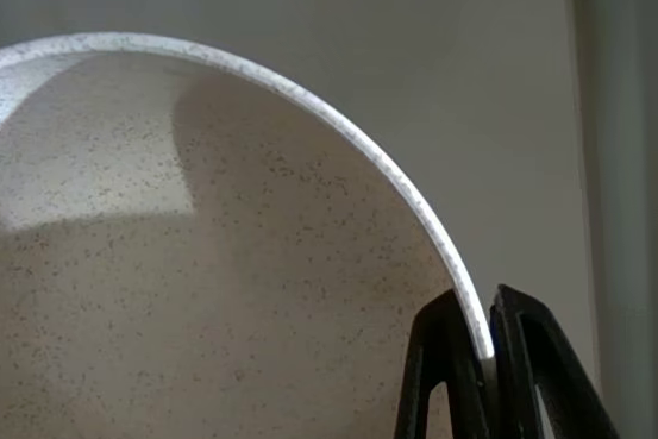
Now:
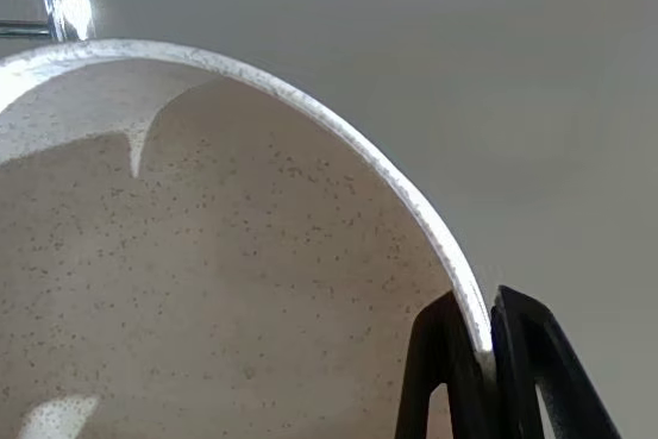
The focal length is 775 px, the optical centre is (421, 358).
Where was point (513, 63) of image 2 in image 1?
[233, 26]
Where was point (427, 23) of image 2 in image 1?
[178, 9]
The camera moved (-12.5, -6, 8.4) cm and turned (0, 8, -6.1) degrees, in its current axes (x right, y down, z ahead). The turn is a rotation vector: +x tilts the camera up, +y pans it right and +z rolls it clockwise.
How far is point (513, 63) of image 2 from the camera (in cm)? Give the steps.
Same point in image 1: (233, 26)
Lens distortion: small
Corrected for the turn = (233, 26) rotated by (0, -8, 6.1) degrees = (153, -13)
Disparity in x = 153 - 513 = -360 px
Pixels from centre = 153 - 421 = -268 px
Depth = (focal length * move right - pixels from centre * move ahead) / disparity = (775 * (-12.5) - (-268) * 8.4) / (-360) = (-9687.5 - (-2251.2)) / (-360) = -7436.3 / (-360) = 20.7 cm
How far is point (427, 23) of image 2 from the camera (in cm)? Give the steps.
Same point in image 1: (178, 9)
Lens distortion: small
Corrected for the turn = (178, 9) rotated by (0, -8, 6.1) degrees = (95, -40)
Disparity in x = 95 - 427 = -332 px
Pixels from centre = 95 - 421 = -326 px
Depth = (focal length * move right - pixels from centre * move ahead) / disparity = (775 * (-12.5) - (-326) * 8.4) / (-332) = (-9687.5 - (-2738.4)) / (-332) = -6949.1 / (-332) = 20.9 cm
